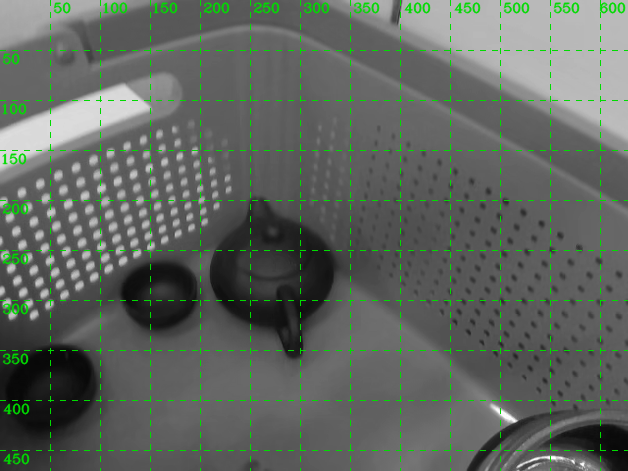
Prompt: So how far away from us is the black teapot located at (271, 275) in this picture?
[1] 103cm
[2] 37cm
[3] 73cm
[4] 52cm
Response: 2

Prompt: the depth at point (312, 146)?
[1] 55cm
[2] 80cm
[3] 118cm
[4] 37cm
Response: 4

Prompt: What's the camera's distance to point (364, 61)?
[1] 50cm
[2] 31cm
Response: 2

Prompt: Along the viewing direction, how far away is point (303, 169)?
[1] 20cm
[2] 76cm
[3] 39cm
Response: 3

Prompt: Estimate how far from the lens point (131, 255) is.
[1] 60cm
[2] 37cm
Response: 2

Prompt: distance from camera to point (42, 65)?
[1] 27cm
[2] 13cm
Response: 1

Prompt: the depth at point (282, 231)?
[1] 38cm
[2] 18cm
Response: 1

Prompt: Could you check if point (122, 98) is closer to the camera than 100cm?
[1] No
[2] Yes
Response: 2

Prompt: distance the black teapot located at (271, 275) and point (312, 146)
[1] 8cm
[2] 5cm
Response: 1

